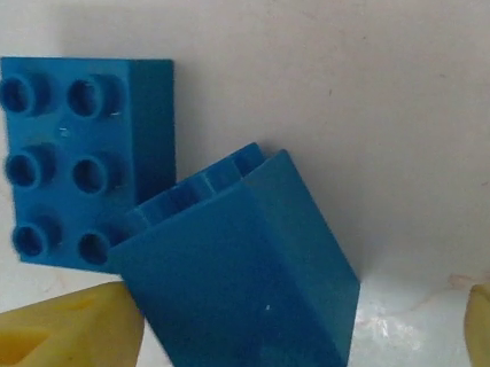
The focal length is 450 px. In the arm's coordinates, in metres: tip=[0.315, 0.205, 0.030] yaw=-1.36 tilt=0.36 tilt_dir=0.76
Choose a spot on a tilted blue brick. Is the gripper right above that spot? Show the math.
Tilted blue brick: at (238, 294)
Where the gripper would land: (304, 305)
Error right in the image ≈ -0.009 m
Error up in the image ≈ 0.009 m
Image right, in the arm's axes = (cos(yaw), sin(yaw)) = (cos(-1.36), sin(-1.36)) = (0.209, -0.978)
Image up, in the arm's axes = (-sin(yaw), cos(yaw)) = (0.978, 0.209)
Move = error right × image right + error up × image up = -0.009 × (0.209, -0.978) + 0.009 × (0.978, 0.209) = (0.007, 0.011) m
Goal = tip + move = (0.315, 0.205) + (0.007, 0.011) = (0.322, 0.216) m
Length of the move = √(0.007² + 0.011²) = 0.013 m
Lined up (within 0.02 m)? 0.013 < 0.02, so yes
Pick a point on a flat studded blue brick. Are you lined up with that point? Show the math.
Flat studded blue brick: at (83, 156)
Where the gripper would land: (304, 305)
Error right in the image ≈ -0.045 m
Error up in the image ≈ 0.031 m
Image right, in the arm's axes = (cos(yaw), sin(yaw)) = (cos(-1.36), sin(-1.36)) = (0.209, -0.978)
Image up, in the arm's axes = (-sin(yaw), cos(yaw)) = (0.978, 0.209)
Move = error right × image right + error up × image up = -0.045 × (0.209, -0.978) + 0.031 × (0.978, 0.209) = (0.021, 0.050) m
Goal = tip + move = (0.315, 0.205) + (0.021, 0.050) = (0.336, 0.255) m
Length of the move = √(0.021² + 0.050²) = 0.054 m
Lined up (within 0.02 m)? 0.054 ≥ 0.02, so no
